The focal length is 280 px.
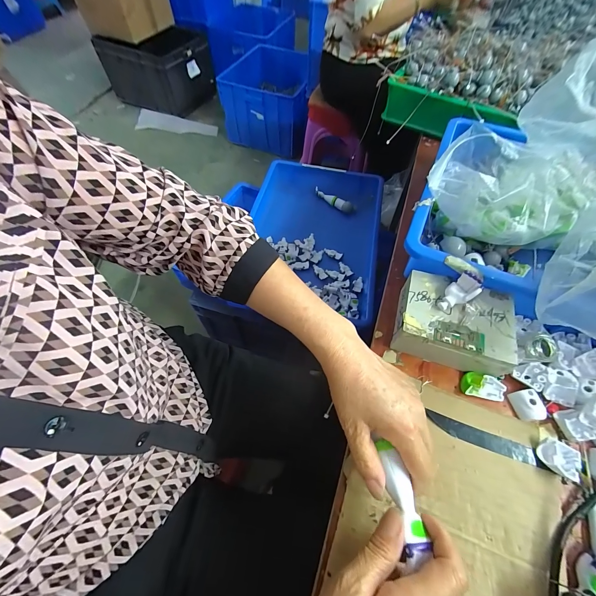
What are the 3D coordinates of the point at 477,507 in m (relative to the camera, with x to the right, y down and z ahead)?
(0.169, 0.198, 0.265)

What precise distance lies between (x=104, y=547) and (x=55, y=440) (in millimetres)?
163

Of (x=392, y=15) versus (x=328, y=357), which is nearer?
(x=328, y=357)

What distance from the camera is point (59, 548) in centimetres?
21.6

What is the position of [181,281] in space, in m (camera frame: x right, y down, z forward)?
(-0.357, -0.049, 0.862)

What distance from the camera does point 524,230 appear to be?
0.368m

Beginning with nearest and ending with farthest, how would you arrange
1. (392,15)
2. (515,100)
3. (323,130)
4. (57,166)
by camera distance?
(57,166), (515,100), (392,15), (323,130)

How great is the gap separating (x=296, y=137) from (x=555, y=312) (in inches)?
65.03

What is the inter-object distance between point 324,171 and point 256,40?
6.056 feet

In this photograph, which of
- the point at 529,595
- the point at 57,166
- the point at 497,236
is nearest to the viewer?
the point at 57,166

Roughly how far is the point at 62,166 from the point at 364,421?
0.932 feet

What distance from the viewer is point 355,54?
1.054 metres

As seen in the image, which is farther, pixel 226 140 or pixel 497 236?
pixel 226 140

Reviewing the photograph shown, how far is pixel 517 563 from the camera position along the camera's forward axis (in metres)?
0.242

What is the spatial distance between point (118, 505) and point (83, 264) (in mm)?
215

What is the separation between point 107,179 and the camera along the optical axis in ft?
0.677

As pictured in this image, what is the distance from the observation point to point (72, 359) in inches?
6.53

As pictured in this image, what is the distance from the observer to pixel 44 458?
0.155 metres

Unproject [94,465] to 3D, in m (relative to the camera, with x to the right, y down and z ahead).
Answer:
(-0.132, 0.109, 0.182)

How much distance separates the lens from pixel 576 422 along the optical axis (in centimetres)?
29.6

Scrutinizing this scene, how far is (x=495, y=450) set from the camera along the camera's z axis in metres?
0.289

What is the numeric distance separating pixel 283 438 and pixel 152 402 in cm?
24.9
